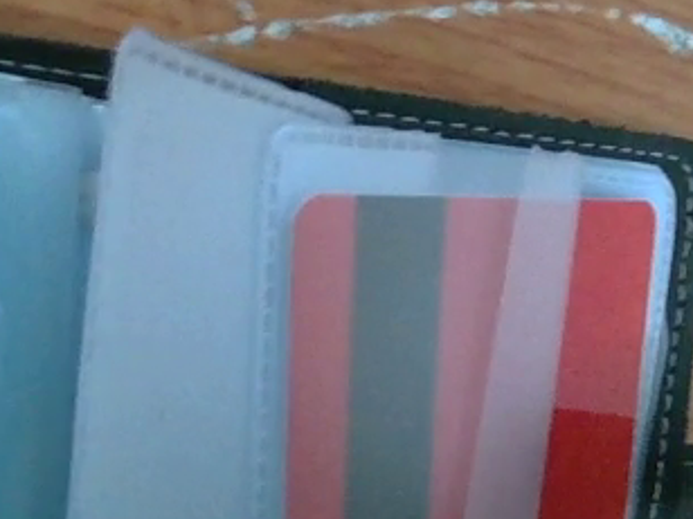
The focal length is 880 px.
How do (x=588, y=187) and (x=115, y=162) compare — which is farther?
(x=588, y=187)

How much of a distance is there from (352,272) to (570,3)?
50mm

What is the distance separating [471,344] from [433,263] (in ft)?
0.035

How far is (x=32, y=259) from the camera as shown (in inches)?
3.54

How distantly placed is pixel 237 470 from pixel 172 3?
52 mm

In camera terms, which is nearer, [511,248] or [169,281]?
[169,281]

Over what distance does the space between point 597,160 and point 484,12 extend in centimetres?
2.3

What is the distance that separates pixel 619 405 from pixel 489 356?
2.3cm

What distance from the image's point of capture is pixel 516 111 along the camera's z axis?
0.113 metres

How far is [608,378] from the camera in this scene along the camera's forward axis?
4.29 inches

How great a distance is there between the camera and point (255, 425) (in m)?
0.085

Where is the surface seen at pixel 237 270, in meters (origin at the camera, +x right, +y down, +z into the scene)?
(-0.010, 0.001, 0.083)

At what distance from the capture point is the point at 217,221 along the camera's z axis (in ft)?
0.267

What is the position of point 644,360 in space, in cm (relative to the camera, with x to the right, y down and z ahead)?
(3.8, 1.3, 11.2)

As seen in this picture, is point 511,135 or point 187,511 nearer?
point 187,511

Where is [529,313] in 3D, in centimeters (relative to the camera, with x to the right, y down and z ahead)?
(2.1, 0.6, 10.2)

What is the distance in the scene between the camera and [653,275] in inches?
4.43

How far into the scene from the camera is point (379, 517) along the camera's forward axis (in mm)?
93

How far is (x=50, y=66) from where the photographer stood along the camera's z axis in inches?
3.71

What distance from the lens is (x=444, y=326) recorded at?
96mm

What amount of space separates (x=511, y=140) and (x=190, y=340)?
0.163 ft
